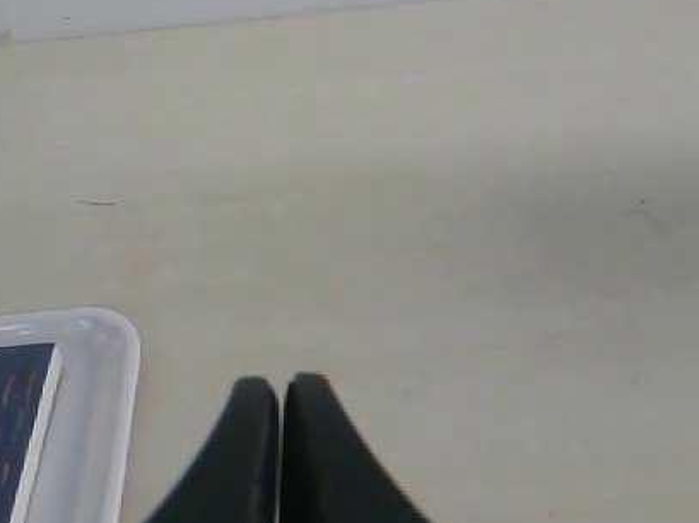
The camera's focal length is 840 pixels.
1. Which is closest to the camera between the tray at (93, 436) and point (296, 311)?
the tray at (93, 436)
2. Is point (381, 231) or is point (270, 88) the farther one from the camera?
point (270, 88)
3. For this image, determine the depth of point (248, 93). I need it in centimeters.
approximately 56.1 centimeters
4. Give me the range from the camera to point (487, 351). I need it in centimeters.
approximately 36.5 centimeters
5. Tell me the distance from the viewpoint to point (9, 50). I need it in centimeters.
approximately 64.3 centimeters
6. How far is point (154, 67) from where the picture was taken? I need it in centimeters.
approximately 60.1 centimeters
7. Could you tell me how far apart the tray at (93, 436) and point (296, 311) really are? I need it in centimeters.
approximately 10.6 centimeters
